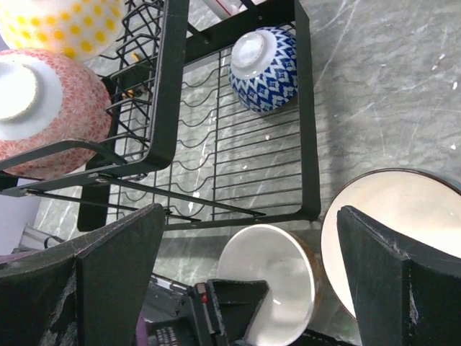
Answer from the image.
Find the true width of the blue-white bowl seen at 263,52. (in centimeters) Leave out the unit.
8.6
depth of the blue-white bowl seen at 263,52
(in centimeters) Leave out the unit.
37.4
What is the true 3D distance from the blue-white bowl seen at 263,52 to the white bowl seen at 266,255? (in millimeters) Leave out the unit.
239
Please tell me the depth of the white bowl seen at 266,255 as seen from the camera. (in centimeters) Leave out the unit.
35.4
